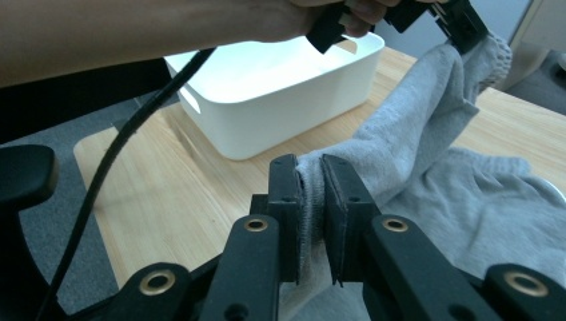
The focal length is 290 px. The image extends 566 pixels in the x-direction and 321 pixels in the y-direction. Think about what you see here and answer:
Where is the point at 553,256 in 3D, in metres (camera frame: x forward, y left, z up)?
(0.246, -0.231, -0.082)

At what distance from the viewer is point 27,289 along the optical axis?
0.328 metres

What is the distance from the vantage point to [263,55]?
0.513 meters

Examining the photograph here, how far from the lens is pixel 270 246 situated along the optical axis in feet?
0.206

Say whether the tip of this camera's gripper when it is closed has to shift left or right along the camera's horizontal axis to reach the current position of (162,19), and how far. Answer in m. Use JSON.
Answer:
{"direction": "left", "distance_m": 0.078}

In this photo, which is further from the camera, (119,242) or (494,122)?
(494,122)

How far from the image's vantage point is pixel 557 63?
169.9 centimetres

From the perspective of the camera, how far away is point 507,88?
5.082 ft

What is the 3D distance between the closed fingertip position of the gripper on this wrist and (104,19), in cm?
13.8

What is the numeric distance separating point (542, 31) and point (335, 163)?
1611 millimetres

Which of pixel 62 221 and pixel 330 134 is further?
pixel 62 221

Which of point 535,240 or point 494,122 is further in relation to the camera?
point 494,122

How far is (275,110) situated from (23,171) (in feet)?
0.873

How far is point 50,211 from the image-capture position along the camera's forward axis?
3.641ft

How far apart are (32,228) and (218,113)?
3.834 ft

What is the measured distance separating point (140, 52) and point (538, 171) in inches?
17.26

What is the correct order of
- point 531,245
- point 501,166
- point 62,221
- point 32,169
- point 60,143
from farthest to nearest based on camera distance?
point 60,143 → point 62,221 → point 501,166 → point 32,169 → point 531,245

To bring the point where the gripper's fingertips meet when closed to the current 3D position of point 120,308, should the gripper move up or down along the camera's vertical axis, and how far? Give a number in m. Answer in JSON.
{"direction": "down", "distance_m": 0.019}

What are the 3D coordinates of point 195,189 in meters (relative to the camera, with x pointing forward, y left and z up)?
(0.345, 0.103, -0.035)

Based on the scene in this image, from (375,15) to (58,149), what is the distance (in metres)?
1.618

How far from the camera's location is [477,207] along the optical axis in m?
0.287

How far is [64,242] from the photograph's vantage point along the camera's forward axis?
39.80 inches

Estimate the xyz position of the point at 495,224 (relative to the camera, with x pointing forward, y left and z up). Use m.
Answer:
(0.267, -0.198, -0.059)

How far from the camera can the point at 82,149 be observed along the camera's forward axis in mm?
403

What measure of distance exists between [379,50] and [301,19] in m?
0.211

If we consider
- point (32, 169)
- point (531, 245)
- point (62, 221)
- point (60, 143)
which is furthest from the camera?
point (60, 143)

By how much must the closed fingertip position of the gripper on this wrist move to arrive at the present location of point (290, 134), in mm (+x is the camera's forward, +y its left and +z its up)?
(278, -2, 41)
